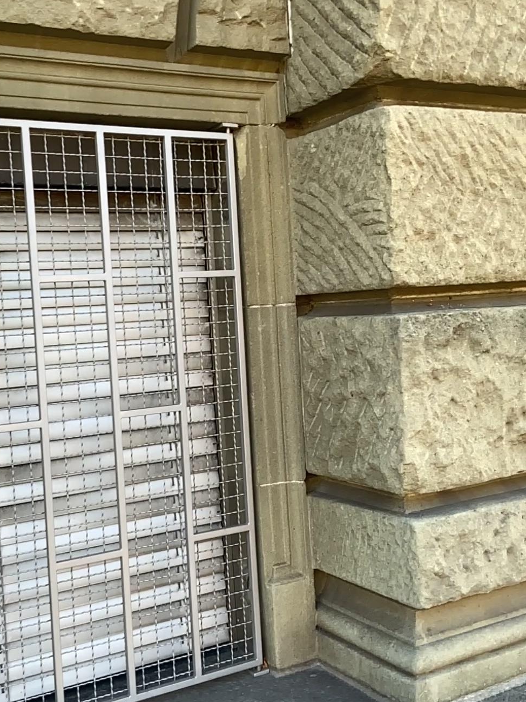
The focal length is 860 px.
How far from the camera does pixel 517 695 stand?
221 centimetres

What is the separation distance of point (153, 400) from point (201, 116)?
2.59 ft

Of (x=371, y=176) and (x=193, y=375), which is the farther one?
(x=193, y=375)

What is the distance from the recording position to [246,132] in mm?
2357

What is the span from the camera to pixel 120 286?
234 centimetres

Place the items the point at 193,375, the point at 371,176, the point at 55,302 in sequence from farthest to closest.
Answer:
the point at 193,375, the point at 55,302, the point at 371,176

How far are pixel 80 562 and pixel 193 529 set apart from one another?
332 mm

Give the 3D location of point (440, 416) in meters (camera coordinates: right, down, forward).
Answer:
(0.44, 0.16, 2.15)

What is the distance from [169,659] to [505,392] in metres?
1.17

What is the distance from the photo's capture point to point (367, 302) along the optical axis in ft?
7.50

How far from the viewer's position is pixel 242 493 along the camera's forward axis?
8.27ft

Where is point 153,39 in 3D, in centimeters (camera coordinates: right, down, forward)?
(-28, -80, 217)

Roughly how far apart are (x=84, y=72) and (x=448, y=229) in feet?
3.27

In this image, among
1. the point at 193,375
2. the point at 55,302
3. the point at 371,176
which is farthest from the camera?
the point at 193,375

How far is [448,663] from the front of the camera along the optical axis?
2.21 m

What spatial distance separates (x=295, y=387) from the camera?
2.41 metres

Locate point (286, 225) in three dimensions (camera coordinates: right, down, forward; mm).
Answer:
(66, -349, 2394)

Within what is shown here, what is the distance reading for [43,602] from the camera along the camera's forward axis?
224 centimetres

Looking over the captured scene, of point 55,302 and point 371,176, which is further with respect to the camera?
point 55,302

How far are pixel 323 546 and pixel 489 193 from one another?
1047mm

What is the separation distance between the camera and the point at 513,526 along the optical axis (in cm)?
224

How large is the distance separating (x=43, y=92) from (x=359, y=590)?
5.04 feet
